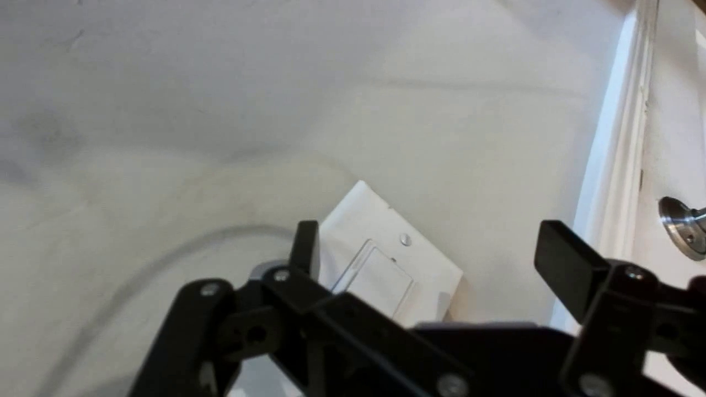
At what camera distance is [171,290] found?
159 mm

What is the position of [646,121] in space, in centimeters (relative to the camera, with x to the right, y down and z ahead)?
(35.9, -9.8, 50.0)

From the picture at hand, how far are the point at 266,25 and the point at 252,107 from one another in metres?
0.068

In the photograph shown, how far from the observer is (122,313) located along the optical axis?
14.9 cm

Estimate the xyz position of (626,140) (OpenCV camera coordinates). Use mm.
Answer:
(273, -59, 407)

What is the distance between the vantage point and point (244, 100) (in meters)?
0.217

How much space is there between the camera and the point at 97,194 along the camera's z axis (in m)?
0.163

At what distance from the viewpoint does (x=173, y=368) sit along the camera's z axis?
0.082 metres

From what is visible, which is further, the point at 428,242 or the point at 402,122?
the point at 402,122

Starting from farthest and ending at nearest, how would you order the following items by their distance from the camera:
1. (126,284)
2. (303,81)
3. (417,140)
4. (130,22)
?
(417,140) → (303,81) → (130,22) → (126,284)

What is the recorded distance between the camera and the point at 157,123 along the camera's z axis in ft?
0.618

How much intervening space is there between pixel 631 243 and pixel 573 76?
0.200m

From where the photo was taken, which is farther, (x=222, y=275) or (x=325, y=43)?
(x=325, y=43)

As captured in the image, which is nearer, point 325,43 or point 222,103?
point 222,103

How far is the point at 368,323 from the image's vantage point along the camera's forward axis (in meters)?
0.090

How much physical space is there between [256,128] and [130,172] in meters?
0.064

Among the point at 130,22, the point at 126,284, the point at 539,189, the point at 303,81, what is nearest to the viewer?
the point at 126,284

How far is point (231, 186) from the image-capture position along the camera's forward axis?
0.626 ft

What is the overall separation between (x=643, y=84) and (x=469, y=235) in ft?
1.428

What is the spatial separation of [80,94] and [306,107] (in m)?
0.109

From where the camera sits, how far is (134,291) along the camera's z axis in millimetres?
154

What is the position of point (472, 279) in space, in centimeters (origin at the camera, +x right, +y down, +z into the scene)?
(6.8, 4.6, 23.5)

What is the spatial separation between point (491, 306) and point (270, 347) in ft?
0.512
